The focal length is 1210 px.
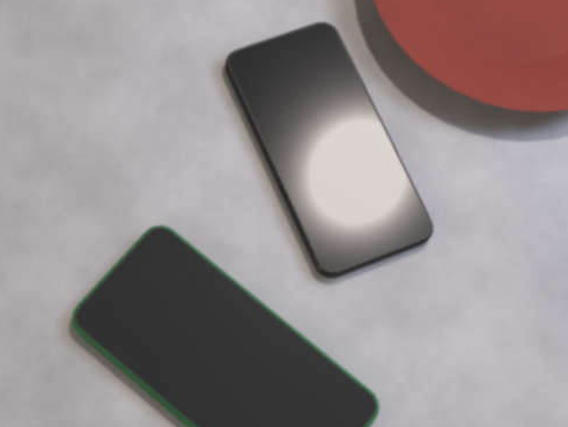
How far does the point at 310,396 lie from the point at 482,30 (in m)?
0.24

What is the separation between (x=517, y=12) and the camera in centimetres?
71.0

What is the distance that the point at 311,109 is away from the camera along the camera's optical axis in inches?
26.28

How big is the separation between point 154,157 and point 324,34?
12.0 centimetres

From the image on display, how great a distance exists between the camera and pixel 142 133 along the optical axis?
0.66 m

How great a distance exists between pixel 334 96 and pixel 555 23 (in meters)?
0.14

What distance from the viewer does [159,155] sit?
2.153 ft

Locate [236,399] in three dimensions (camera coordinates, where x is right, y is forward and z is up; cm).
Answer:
(-2.4, 60.5, -9.3)

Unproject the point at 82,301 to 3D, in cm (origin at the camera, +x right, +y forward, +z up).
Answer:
(-10.3, 61.4, -4.5)

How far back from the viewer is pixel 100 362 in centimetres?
61.2

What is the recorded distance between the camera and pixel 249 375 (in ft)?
2.00

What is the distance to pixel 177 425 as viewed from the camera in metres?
0.60

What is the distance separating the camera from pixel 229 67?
67.1 centimetres

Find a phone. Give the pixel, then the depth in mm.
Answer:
(226, 366), 611 mm
